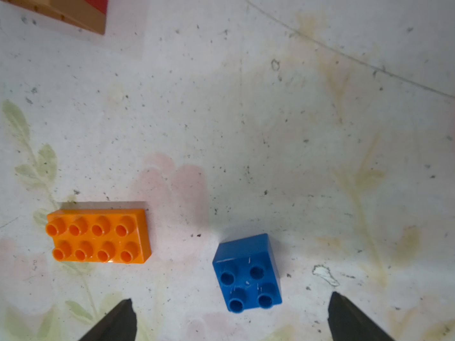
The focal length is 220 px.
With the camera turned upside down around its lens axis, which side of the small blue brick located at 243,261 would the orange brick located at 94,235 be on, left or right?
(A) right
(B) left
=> (A)
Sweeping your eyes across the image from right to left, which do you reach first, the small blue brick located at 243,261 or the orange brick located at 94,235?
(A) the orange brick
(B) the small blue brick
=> (B)
